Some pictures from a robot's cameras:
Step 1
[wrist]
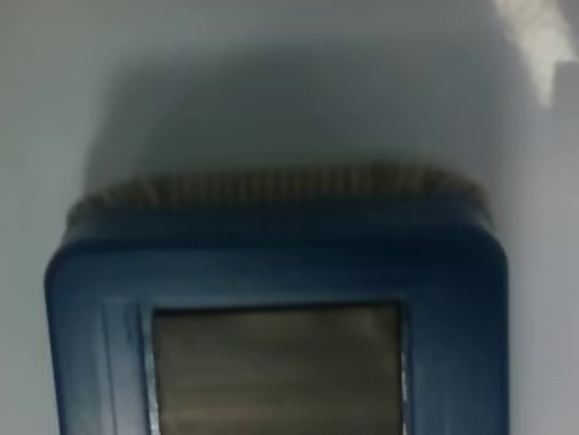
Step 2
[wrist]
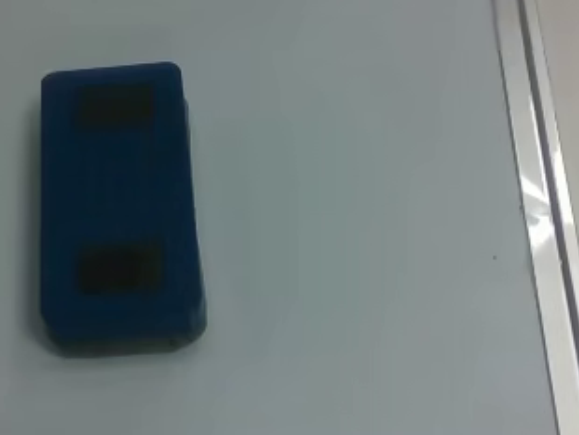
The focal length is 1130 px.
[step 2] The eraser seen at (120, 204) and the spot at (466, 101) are 0.156 m apart.
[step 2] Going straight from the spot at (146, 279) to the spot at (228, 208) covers 0.063 m.
